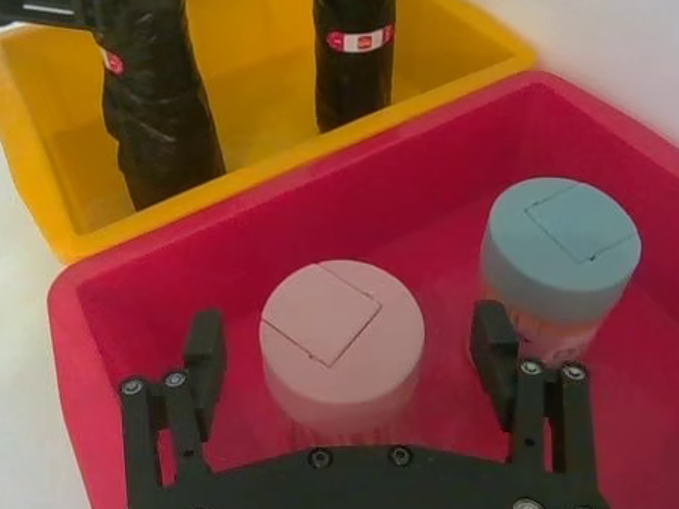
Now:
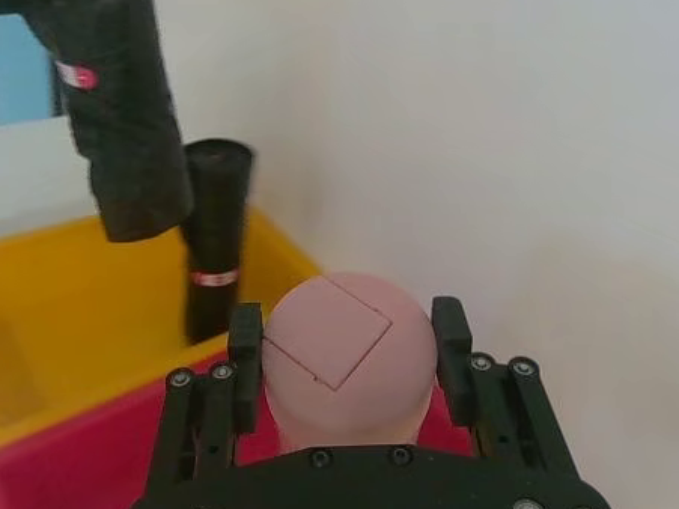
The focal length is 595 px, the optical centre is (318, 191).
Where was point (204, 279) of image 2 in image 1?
[343, 42]
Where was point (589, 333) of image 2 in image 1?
out of view
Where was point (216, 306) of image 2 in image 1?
[361, 86]
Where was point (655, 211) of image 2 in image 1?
out of view
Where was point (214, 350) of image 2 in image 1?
[366, 135]
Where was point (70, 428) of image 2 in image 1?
[170, 237]
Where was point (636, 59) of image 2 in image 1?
out of view
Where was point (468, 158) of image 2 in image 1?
out of view
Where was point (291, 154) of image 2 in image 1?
out of view
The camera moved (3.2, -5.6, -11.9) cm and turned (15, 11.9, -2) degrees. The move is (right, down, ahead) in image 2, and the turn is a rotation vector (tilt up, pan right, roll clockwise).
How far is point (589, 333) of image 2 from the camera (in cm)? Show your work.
Match in image 1: out of view, so can't triangulate
Estimated depth ≈ 28.8 cm
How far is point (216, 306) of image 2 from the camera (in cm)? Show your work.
Match in image 1: (361, 86)
Lens distortion: small
With the camera's turn undone = (361, 86) rotated by (-15, -11.9, 2) degrees = (237, 243)
Parallax in y = 243 - 306 = -63 px
Pixels from centre = 243 - 191 = 52 px
Depth = (focal length * move down - pixels from centre * move ahead) / parallax = (595 * (-5.6) - 52 * (-11.9)) / (-63) = (-3332 - (-618.8)) / (-63) = -2713.2 / (-63) = 43.1 cm
